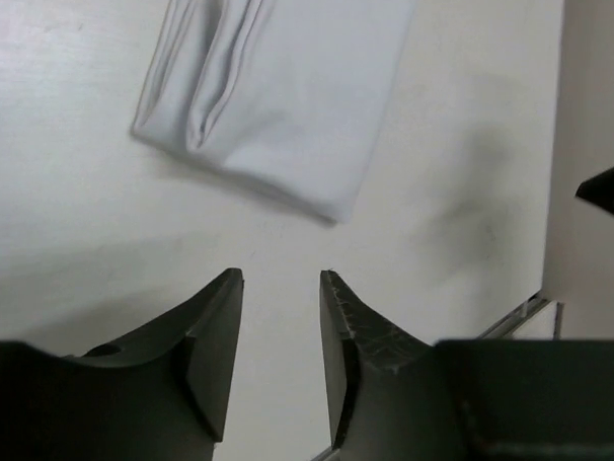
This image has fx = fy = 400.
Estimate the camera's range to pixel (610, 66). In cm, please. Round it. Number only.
64

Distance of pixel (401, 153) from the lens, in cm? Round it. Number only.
36

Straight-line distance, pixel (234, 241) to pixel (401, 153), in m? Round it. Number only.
0.19

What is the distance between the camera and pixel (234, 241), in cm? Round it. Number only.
25

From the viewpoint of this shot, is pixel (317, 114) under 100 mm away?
nope

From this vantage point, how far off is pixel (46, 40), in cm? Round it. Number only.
17

